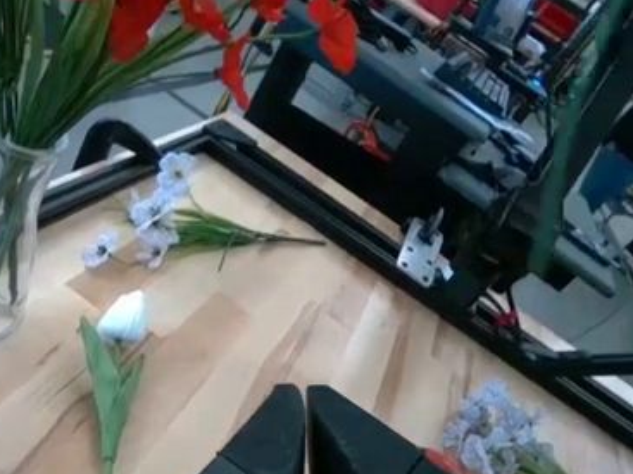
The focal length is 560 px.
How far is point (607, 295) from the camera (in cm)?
92.9
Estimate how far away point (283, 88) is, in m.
1.66
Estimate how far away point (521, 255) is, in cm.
62.0
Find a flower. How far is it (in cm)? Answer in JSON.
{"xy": [121, 324], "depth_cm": 38.8}
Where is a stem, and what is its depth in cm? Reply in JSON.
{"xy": [109, 461], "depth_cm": 33.1}
